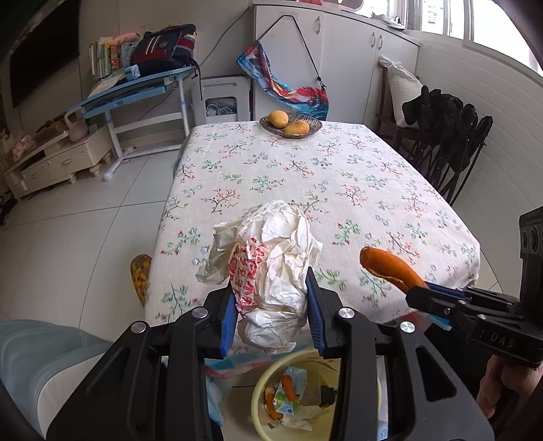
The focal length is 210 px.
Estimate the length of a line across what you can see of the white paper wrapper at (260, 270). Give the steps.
Physical span ≈ 5.3 cm
Edges: (209, 252), (306, 288)
Span in the image = √((306 − 209)² + (288 − 252)²) = 103 px
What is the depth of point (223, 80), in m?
1.02
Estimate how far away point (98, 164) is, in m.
1.12
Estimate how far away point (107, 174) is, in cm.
107.0
